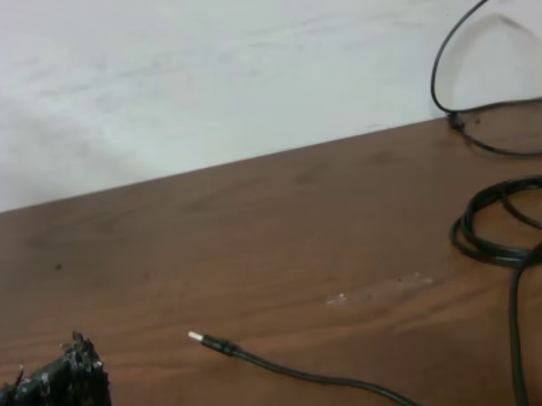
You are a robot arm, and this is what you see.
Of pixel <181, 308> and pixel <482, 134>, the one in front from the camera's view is pixel <181, 308>.
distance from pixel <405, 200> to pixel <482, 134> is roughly 16.4 cm
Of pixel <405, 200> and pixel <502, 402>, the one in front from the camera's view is pixel <502, 402>.
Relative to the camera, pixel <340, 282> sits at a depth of 37.0 cm.
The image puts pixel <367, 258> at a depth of 38.8 cm.
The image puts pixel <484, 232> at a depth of 37.5 cm.
